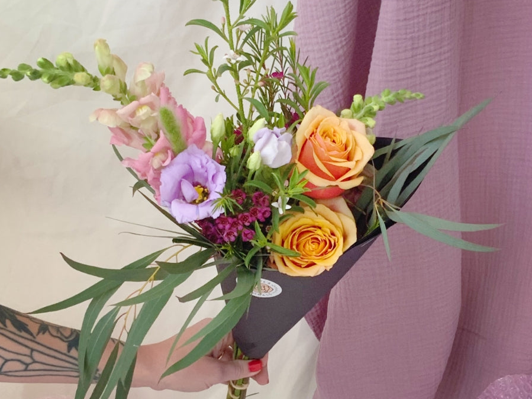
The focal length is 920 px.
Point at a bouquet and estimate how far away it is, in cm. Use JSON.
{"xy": [237, 187], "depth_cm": 71.3}
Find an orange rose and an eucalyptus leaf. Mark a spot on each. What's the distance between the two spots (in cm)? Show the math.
Orange rose: pixel (331, 153), depth ≈ 67.1 cm
Eucalyptus leaf: pixel (99, 286), depth ≈ 73.6 cm
Gap in the image plane ≈ 20.9 cm
Depth gap = 73.6 - 67.1 = 6.5 cm
Total distance = √(gap in the image plane² + depth gap²) = √(20.9² + 6.5²) = 21.9 cm
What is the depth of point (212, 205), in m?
0.67
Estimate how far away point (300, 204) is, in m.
0.73
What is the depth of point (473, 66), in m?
1.04
